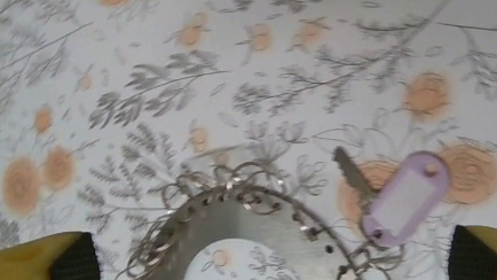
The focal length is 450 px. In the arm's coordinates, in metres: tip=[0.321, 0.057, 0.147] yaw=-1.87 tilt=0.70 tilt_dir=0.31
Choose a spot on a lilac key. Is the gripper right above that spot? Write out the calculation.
Lilac key: at (401, 197)
Where the gripper would land: (395, 181)
Offset right in the image: about 0.002 m
Offset up in the image: about -0.008 m
Image right, in the arm's axes = (cos(yaw), sin(yaw)) = (cos(-1.87), sin(-1.87)) = (-0.295, -0.956)
Image up, in the arm's axes = (-sin(yaw), cos(yaw)) = (0.956, -0.295)
Move = offset right * image right + offset up * image up = 0.002 * (-0.295, -0.956) + (-0.008) * (0.956, -0.295) = (-0.008, 0.000) m
New position = tip + move = (0.321, 0.057) + (-0.008, 0.000) = (0.313, 0.057) m
Length of the move = sqrt((-0.008)^2 + 0.000^2) = 0.008 m
Lined up (within 0.02 m)? 0.008 < 0.02, so yes
